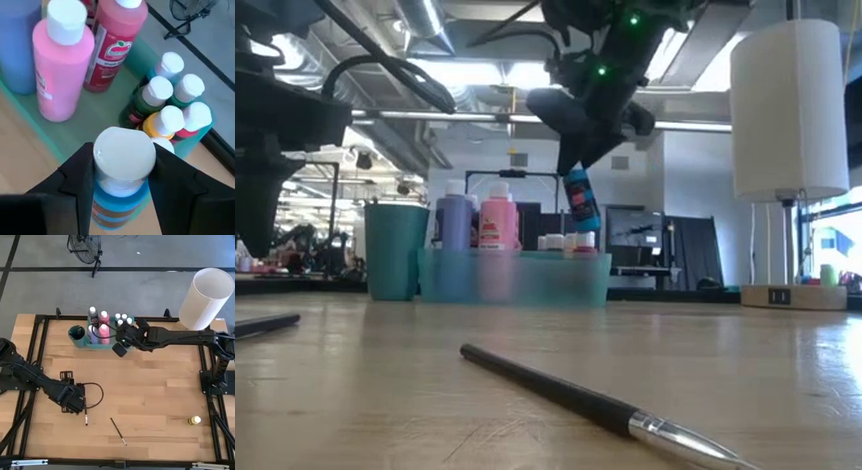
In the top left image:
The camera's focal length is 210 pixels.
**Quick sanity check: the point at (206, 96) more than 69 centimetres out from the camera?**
Yes

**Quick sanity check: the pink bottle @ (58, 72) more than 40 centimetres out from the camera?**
No

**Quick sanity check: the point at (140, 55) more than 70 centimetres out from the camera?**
No

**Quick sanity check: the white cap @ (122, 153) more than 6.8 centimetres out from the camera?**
Yes

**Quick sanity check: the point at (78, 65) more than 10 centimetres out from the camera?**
Yes

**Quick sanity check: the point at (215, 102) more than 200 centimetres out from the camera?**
No

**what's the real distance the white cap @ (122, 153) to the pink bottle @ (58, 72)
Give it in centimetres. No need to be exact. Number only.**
11

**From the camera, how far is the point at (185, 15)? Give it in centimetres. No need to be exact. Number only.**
160

